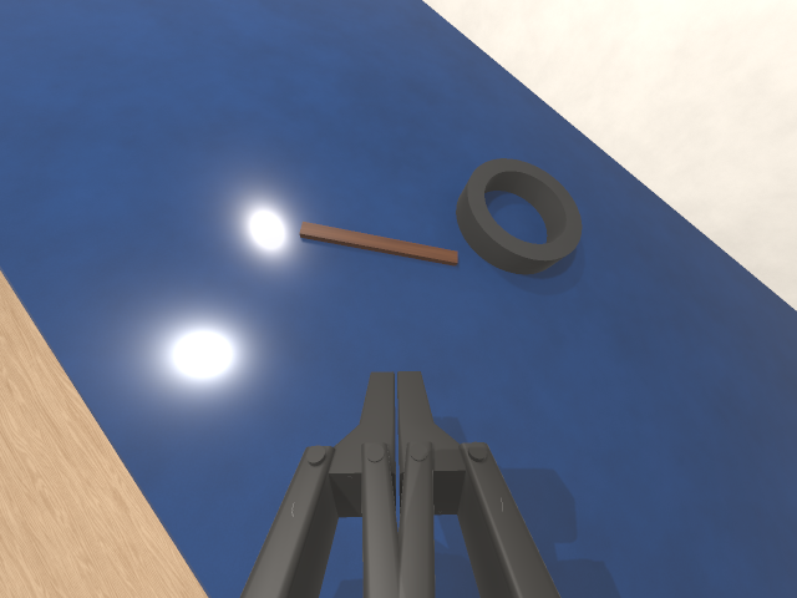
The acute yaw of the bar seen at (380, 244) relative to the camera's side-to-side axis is 5°.
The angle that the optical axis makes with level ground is 65°.
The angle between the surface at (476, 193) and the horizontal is 0°.
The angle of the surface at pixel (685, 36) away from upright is 0°.
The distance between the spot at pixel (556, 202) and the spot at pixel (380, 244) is 17 cm.
